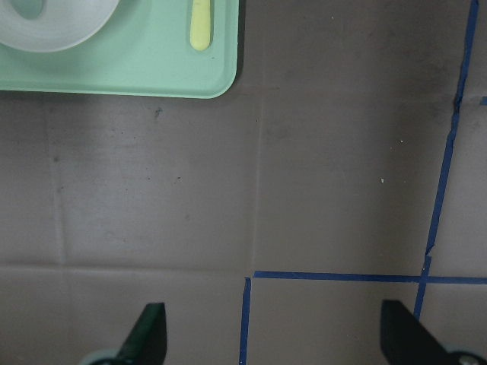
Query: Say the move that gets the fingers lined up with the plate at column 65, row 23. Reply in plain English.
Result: Along its own axes, the gripper should go toward the plate at column 65, row 23 by 212 mm left and 207 mm up.
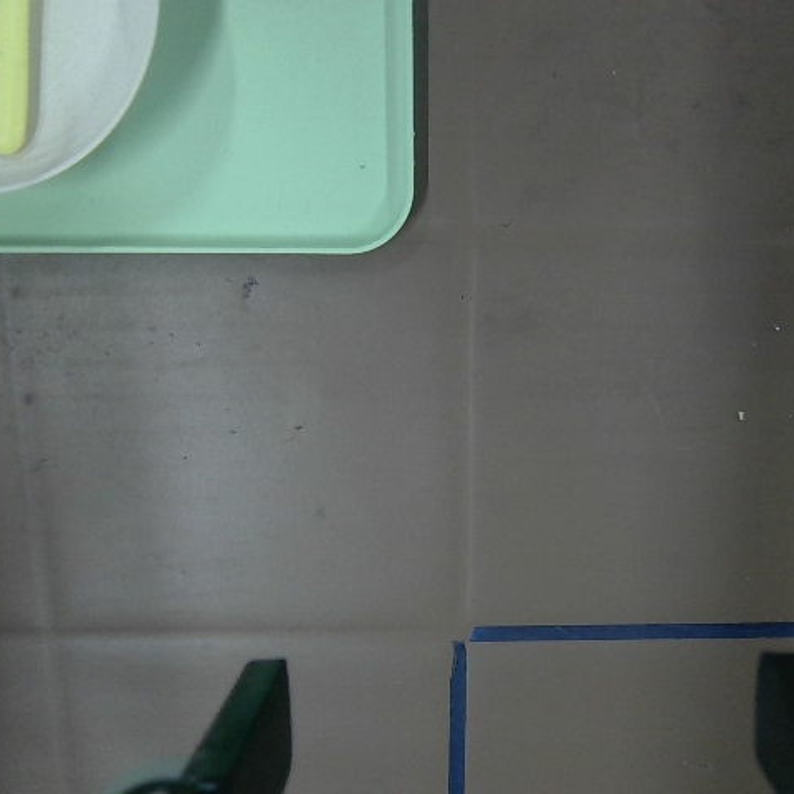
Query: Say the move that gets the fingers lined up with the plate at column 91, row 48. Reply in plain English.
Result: Along its own axes, the gripper should go toward the plate at column 91, row 48 by 202 mm left and 209 mm up.
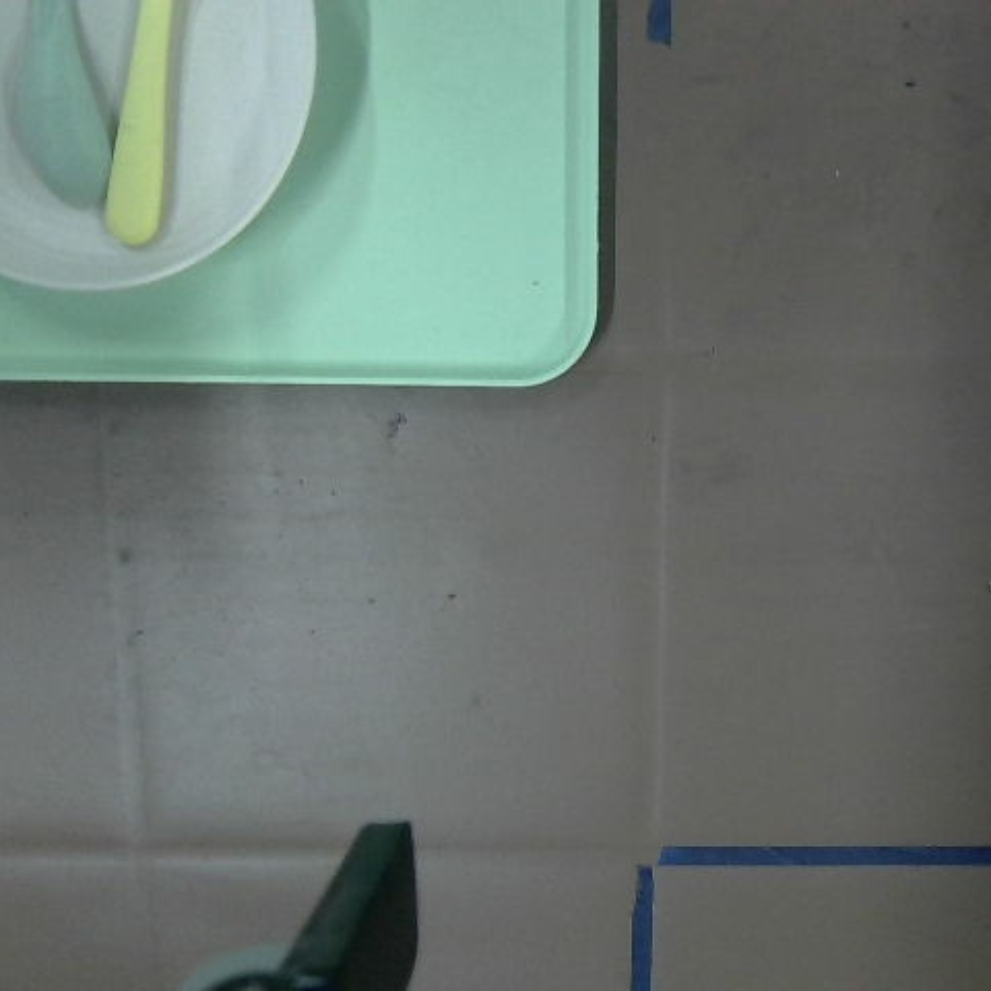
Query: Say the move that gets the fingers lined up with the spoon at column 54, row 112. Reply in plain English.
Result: Along its own axes, the gripper should go toward the spoon at column 54, row 112 by 258 mm left and 193 mm up.
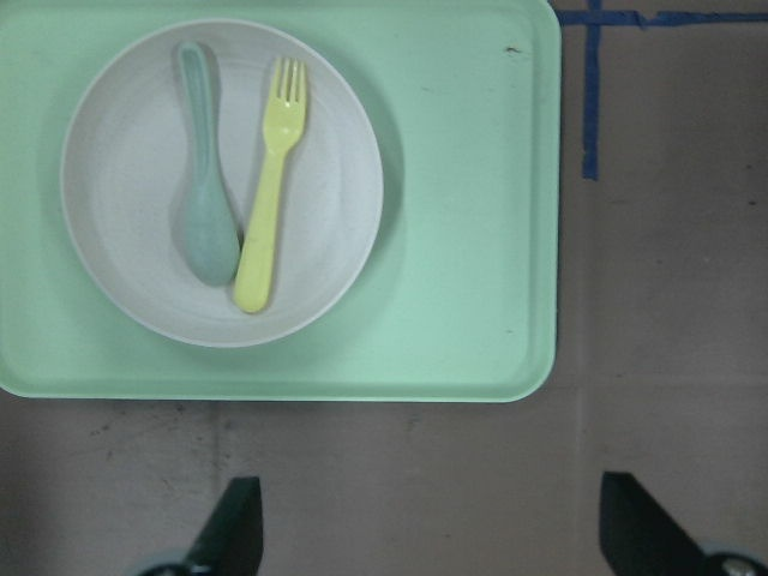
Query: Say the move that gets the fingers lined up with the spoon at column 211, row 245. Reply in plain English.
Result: Along its own axes, the gripper should go toward the spoon at column 211, row 245 by 128 mm left and 62 mm up.
